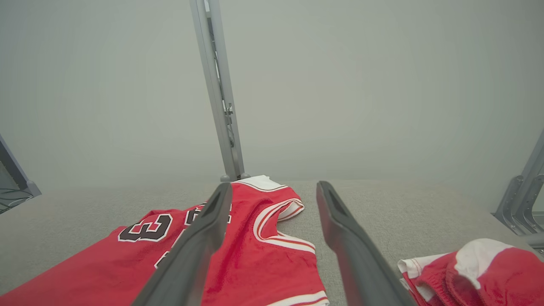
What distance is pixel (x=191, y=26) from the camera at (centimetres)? I'd say 60.6 centimetres.
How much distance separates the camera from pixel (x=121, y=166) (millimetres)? I'd estimate 847 millimetres.
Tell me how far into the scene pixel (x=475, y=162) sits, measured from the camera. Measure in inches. Roughly 26.2 inches.
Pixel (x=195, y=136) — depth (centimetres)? Maybe 75.4 centimetres.
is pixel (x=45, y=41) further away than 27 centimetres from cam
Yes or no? Yes.
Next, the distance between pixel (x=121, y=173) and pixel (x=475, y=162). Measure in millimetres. Around 1307 millimetres, point to point.
